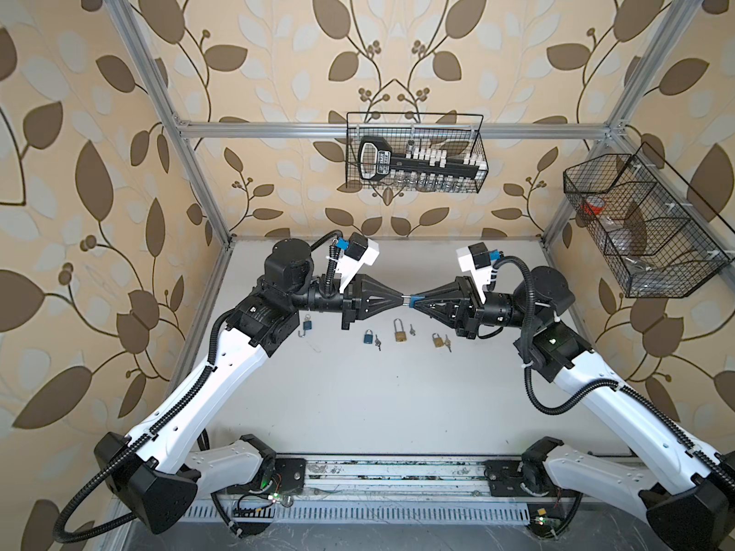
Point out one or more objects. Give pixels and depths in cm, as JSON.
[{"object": "large brass padlock", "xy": [400, 335], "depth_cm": 97.5}, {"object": "side black wire basket", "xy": [637, 213], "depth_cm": 81.8}, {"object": "red item in basket", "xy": [594, 205], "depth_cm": 89.5}, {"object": "black socket tool set", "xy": [420, 167], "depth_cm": 84.7}, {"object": "back black wire basket", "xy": [407, 152], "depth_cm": 83.3}]
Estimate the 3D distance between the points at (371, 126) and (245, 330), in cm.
68.6
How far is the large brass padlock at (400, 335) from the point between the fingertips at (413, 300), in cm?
42.2
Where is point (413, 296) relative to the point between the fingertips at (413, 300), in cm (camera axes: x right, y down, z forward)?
-0.1, -0.8, -0.4
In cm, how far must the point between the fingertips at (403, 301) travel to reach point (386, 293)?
3.9
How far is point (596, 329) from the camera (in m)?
1.007
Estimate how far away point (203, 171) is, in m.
1.065
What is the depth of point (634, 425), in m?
0.435
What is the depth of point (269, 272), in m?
0.492
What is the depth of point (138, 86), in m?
0.824
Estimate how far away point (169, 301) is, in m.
0.946
